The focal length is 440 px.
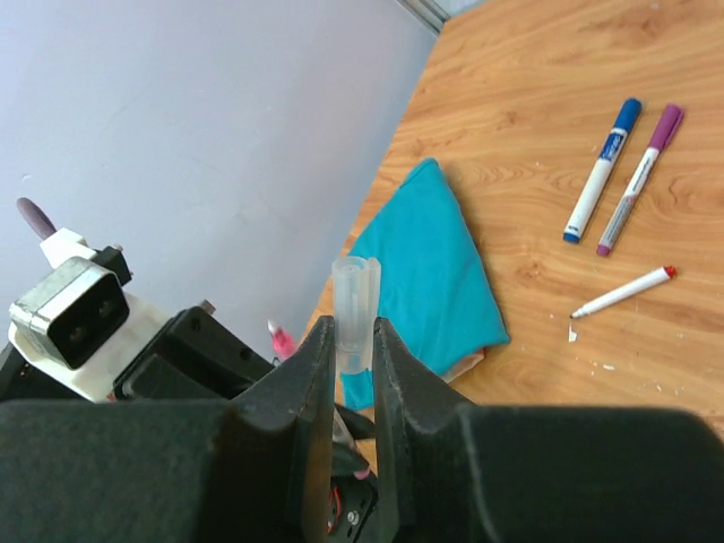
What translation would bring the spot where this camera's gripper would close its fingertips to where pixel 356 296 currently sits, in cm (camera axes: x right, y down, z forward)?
(0.6, -1.1, -1.1)

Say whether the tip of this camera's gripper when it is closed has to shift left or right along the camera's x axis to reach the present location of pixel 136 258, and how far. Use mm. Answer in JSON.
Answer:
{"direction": "left", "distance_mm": 348}

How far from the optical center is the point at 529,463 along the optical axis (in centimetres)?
3.1

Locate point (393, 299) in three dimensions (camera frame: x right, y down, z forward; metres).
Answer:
(0.044, 0.039, 0.564)

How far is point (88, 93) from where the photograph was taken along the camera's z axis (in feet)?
2.067

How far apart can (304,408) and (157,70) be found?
2.414 ft

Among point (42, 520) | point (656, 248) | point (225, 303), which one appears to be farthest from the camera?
point (225, 303)

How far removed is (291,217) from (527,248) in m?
0.463

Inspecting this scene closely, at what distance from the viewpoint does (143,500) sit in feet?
0.097

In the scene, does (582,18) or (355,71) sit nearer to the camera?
(582,18)

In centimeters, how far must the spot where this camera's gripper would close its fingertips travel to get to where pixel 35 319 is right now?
14.0

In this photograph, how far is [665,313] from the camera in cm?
32.2

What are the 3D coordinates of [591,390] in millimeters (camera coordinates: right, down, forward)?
(183, 96, 344)

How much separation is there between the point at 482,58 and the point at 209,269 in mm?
554

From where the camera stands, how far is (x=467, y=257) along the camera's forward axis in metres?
0.485

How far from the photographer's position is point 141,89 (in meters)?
0.659

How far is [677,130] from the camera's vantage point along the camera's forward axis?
37.0 centimetres

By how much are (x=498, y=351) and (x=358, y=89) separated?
581 mm

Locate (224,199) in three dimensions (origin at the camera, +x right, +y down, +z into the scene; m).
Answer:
(-0.227, -0.117, 0.742)

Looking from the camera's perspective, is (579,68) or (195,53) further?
(195,53)

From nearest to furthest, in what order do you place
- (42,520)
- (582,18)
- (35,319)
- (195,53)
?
(42,520) < (35,319) < (582,18) < (195,53)

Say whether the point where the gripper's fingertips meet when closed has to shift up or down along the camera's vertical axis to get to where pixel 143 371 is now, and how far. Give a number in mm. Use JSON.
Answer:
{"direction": "down", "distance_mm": 31}

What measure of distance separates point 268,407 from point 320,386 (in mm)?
15

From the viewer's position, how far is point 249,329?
0.803 meters

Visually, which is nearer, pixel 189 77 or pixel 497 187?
pixel 497 187

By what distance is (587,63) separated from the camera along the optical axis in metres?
0.484
